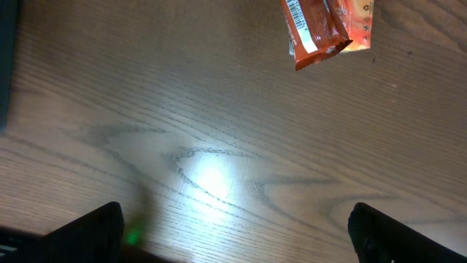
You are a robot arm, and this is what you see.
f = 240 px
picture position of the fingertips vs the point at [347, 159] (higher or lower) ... lower
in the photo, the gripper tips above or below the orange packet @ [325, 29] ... below
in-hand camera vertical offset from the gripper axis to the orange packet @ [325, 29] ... up: 2.5 inches
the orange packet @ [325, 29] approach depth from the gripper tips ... 5.7 inches
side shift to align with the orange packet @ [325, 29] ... right: 3.0 inches
